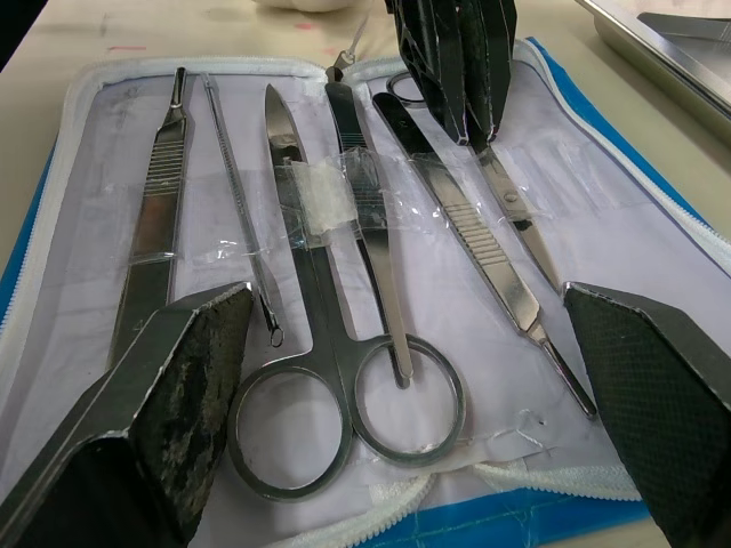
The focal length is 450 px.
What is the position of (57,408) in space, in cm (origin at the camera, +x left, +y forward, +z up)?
(5.7, 8.2, -2.5)

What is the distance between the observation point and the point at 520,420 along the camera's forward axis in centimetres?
8.9

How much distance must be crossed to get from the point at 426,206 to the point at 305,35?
5.48 inches

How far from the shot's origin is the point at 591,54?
0.217 meters

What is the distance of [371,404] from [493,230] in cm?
5.9

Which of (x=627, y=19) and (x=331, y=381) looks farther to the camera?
(x=627, y=19)

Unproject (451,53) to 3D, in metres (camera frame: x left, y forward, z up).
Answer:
(-0.027, 0.137, 0.067)

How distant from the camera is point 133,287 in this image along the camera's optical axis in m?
0.101

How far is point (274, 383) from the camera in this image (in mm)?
93

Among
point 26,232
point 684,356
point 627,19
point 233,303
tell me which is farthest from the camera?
point 627,19

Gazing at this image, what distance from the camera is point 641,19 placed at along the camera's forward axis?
21.4 centimetres

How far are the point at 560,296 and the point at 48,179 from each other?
13.6cm

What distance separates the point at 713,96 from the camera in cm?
16.5

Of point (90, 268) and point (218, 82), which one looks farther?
point (218, 82)

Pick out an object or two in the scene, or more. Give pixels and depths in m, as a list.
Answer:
- instruments (329, 287): 0.107 m

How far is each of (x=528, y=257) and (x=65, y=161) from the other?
0.130 m

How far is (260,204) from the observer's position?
12.2 centimetres

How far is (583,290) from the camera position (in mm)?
91
